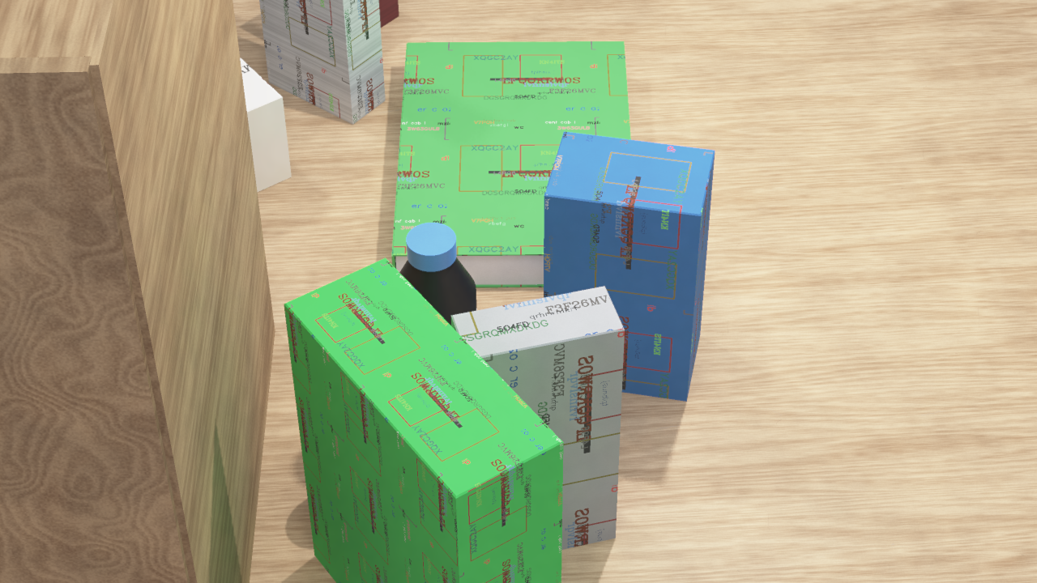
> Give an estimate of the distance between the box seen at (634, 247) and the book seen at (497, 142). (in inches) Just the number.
10.2
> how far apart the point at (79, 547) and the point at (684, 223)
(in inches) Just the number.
16.4
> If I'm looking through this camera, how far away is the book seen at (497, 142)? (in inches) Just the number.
55.3
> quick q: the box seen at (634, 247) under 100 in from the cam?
yes
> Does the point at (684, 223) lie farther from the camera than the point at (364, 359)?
yes
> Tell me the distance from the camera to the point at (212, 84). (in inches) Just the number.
40.9
